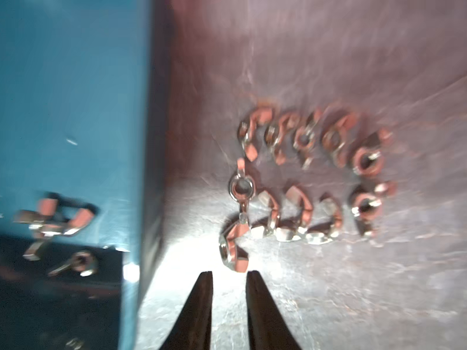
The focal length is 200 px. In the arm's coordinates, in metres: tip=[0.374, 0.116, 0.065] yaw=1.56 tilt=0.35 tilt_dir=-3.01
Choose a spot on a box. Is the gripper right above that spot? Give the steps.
Box: at (55, 90)
Spot straight below the gripper: (231, 240)
Error right in the picture: about -0.126 m
Error up in the picture: about 0.099 m
Picture right, in the arm's axes = (cos(yaw), sin(yaw)) = (cos(1.56), sin(1.56)) = (0.011, 1.000)
Picture up, in the arm's axes = (-sin(yaw), cos(yaw)) = (-1.000, 0.011)
Move = error right * picture right + error up * picture up = -0.126 * (0.011, 1.000) + 0.099 * (-1.000, 0.011) = (-0.100, -0.125) m
Goal = tip + move = (0.374, 0.116) + (-0.100, -0.125) = (0.274, -0.009) m
Length of the move = sqrt((-0.100)^2 + (-0.125)^2) = 0.160 m
Lined up (within 0.02 m)? 0.160 >= 0.02, so no
